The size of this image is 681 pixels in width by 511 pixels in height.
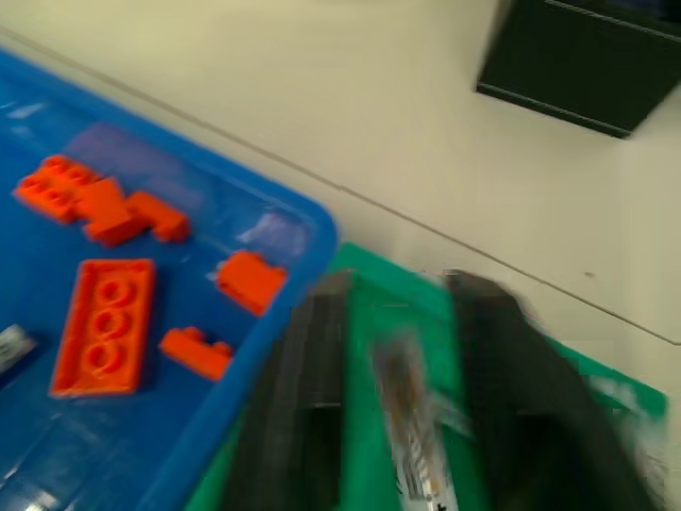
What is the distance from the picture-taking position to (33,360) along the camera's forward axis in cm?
18.5

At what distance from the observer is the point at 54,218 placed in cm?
21.9

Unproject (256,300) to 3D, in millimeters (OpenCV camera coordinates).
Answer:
(-37, 22, 200)

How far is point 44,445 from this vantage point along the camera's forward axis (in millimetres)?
169

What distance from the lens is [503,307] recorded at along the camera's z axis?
2.99 inches

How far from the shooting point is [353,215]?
0.247 metres

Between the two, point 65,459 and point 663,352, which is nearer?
point 65,459

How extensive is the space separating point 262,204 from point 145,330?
81 mm

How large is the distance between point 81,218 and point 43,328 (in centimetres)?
6.2

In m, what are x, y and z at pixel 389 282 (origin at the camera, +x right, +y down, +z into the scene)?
(0.020, 0.010, 0.156)

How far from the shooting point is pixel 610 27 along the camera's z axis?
25.5 cm

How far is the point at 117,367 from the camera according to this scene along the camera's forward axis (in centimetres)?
18.2

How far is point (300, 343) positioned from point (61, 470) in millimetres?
161

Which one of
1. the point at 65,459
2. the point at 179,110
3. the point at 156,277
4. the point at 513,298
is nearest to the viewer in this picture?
the point at 513,298

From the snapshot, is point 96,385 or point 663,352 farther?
point 663,352

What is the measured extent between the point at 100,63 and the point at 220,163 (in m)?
0.164

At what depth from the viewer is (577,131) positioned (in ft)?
1.043

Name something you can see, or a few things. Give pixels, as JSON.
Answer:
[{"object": "blurred battery", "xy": [410, 431]}]
